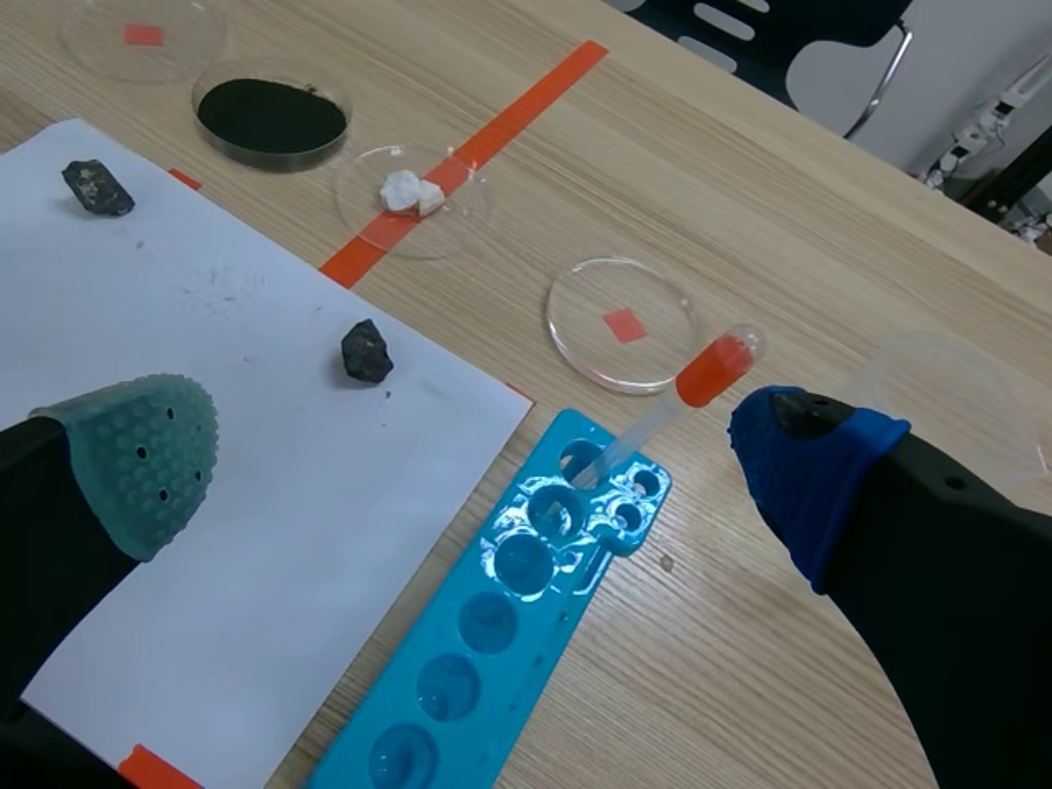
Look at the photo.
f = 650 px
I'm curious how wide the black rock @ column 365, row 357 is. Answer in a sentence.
The black rock @ column 365, row 357 measures 20mm across.

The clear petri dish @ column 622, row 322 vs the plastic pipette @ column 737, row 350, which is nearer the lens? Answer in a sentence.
Of the clear petri dish @ column 622, row 322 and the plastic pipette @ column 737, row 350, the camera is closer to the plastic pipette.

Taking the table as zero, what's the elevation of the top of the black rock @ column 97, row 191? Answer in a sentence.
Measured up from the table, the highest point of the black rock @ column 97, row 191 is at 22mm.

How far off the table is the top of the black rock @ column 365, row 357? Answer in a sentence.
Measured up from the table, the highest point of the black rock @ column 365, row 357 is at 18mm.

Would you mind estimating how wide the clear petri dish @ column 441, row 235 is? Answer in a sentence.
Measured across, the clear petri dish @ column 441, row 235 comes to 89mm.

